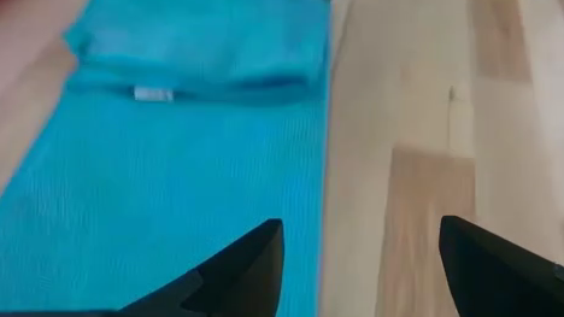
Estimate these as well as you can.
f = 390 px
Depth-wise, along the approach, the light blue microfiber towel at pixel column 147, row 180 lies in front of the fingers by 7.9cm.
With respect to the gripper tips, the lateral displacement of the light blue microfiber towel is 9.6cm left.
